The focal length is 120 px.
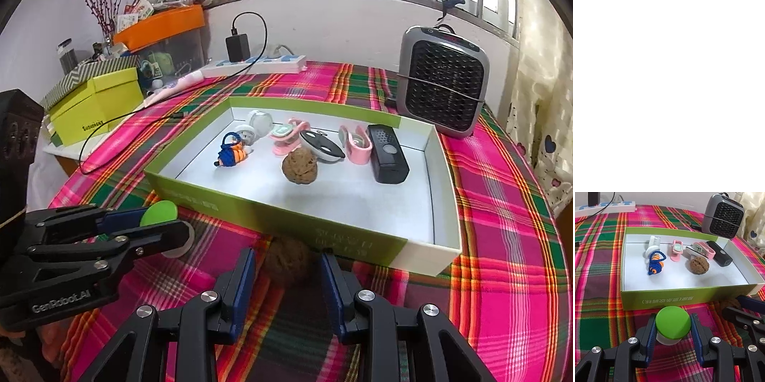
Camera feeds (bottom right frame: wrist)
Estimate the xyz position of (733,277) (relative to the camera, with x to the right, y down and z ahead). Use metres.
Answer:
(0.126, -0.019, 0.223)

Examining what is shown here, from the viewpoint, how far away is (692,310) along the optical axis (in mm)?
155

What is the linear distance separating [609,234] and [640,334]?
23.6 centimetres

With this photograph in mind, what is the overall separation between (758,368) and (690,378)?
0.077 meters

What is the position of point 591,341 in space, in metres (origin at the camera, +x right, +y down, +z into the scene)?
(-0.083, 0.058, 0.102)

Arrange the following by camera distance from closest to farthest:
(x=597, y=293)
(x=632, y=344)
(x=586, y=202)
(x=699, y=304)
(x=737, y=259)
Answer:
1. (x=632, y=344)
2. (x=597, y=293)
3. (x=699, y=304)
4. (x=737, y=259)
5. (x=586, y=202)

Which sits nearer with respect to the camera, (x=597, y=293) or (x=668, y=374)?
(x=668, y=374)

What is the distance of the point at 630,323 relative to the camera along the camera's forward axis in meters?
0.127

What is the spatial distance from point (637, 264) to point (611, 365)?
150 millimetres

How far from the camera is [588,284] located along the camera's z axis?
0.144m

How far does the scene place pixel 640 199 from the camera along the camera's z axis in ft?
1.488

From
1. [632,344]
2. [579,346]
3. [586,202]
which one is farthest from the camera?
[586,202]

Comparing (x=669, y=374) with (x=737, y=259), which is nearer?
(x=669, y=374)

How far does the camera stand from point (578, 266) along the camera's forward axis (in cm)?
15.8

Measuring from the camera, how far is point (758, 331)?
0.093 meters

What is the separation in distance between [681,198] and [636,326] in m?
0.616

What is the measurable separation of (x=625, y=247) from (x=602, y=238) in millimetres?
68

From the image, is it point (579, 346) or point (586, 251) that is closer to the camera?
point (579, 346)

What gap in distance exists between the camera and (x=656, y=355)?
0.112m

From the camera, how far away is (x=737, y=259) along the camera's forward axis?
0.813ft

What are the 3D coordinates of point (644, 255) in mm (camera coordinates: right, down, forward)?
(-43, -52, 202)

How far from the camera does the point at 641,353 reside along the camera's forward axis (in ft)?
0.232

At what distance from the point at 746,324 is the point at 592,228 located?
0.356 metres
